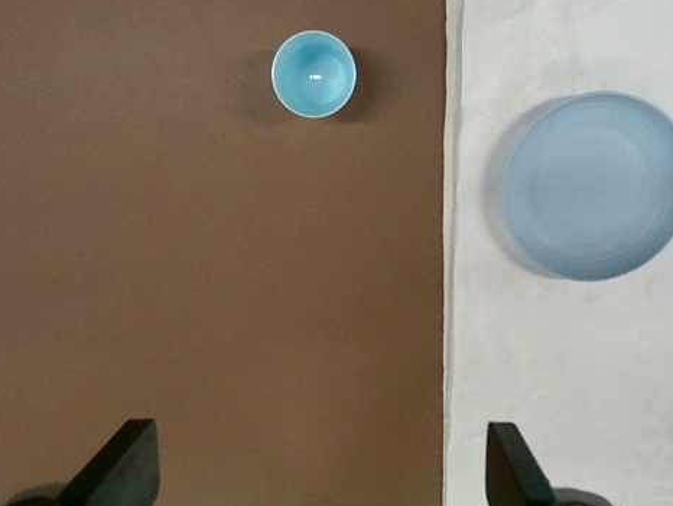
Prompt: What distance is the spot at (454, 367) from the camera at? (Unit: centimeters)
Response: 64.8 centimeters

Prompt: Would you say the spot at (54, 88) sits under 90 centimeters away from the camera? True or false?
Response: True

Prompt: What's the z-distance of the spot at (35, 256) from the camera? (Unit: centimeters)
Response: 64.6 centimeters

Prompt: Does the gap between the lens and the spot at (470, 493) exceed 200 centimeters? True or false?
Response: False

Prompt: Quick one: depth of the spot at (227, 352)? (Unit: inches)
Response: 26.0 inches

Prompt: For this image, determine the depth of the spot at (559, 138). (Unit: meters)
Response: 0.575 meters

